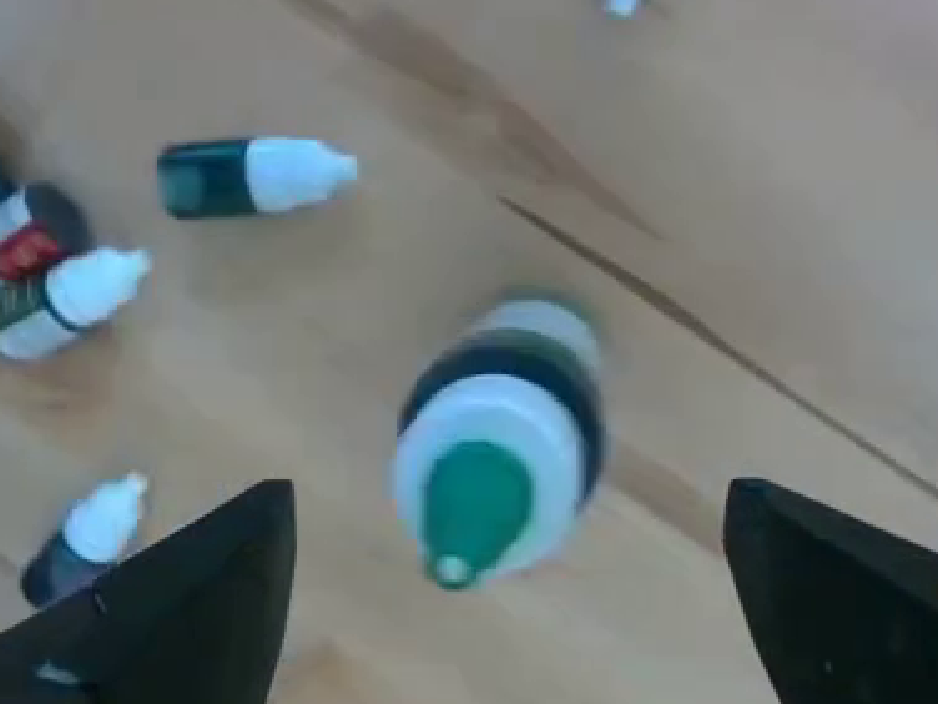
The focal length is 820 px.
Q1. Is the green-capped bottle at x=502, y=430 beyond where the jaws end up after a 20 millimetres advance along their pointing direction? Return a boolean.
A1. false

